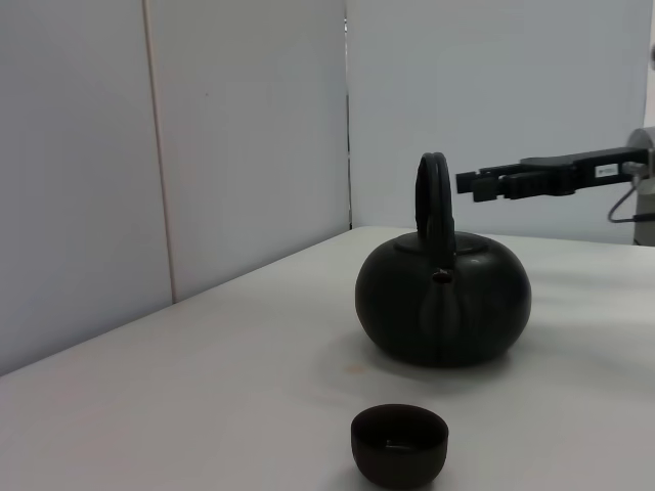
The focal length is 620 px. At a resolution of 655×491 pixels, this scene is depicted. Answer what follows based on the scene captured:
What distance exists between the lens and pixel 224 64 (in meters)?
0.690

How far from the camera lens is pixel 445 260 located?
43.4cm

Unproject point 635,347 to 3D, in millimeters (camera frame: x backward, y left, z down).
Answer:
(-491, -245, 78)

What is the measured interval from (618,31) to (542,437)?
23.29 inches

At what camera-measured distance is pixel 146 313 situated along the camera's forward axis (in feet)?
2.050

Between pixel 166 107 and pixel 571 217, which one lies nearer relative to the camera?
pixel 166 107

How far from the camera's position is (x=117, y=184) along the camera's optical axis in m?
0.576

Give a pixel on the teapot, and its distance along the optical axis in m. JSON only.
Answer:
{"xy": [442, 297], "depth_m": 0.427}

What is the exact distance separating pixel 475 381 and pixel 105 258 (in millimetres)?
343

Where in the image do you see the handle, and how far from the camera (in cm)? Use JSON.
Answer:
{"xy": [435, 205], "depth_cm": 43.2}

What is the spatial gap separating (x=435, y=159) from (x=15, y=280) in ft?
1.119

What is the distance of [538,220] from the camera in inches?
34.11

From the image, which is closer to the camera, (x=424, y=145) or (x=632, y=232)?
(x=632, y=232)

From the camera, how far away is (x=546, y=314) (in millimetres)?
569

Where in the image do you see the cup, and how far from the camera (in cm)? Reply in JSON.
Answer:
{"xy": [399, 443], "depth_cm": 35.0}

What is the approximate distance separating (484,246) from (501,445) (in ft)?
0.494

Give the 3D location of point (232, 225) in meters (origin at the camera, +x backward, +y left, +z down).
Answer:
(-0.728, 0.103, -0.026)

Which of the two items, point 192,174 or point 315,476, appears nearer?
point 315,476

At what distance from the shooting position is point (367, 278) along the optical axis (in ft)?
1.551

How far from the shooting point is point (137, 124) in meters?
0.590
